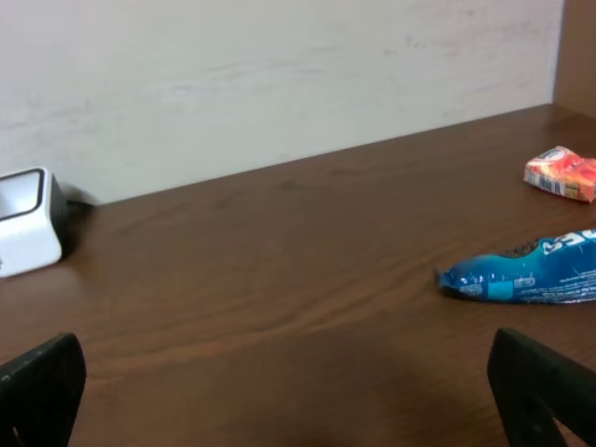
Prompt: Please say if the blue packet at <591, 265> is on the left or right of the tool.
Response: right

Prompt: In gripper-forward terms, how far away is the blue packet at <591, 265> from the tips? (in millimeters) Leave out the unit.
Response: 185

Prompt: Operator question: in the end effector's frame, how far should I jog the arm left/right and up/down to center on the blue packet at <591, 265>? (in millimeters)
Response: right by 229 and down by 80

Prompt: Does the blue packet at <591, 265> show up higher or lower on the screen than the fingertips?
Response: higher

